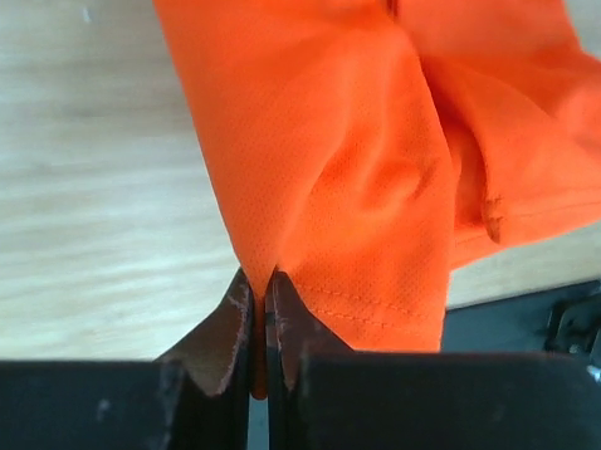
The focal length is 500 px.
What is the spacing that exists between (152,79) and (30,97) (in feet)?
0.179

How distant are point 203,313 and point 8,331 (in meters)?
0.104

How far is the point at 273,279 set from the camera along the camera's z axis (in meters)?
0.134

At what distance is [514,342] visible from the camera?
0.390 meters

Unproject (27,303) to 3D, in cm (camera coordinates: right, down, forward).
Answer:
(-14.4, 4.1, 25.1)

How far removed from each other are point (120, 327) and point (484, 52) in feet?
0.811

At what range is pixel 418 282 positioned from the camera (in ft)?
0.527

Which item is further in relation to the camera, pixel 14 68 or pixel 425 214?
pixel 14 68

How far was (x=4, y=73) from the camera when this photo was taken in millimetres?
206

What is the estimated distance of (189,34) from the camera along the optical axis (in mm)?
181

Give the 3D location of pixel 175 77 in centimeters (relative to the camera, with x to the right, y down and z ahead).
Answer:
(-6.0, -7.0, 23.1)

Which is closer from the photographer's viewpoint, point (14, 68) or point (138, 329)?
point (14, 68)

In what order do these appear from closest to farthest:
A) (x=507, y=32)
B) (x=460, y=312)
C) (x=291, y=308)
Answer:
(x=291, y=308) → (x=507, y=32) → (x=460, y=312)

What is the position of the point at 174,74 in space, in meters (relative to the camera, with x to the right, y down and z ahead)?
(-0.060, -0.071, 0.230)

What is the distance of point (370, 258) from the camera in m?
0.159

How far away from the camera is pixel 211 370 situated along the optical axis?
0.245 feet

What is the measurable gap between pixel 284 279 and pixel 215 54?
0.294 feet

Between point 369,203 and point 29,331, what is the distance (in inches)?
8.02

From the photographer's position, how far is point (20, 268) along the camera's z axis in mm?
242

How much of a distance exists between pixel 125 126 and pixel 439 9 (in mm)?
166

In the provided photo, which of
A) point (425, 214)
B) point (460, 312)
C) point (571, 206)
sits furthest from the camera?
point (460, 312)

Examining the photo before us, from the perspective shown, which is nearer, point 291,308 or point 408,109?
point 291,308

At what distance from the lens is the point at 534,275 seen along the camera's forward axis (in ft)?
1.213
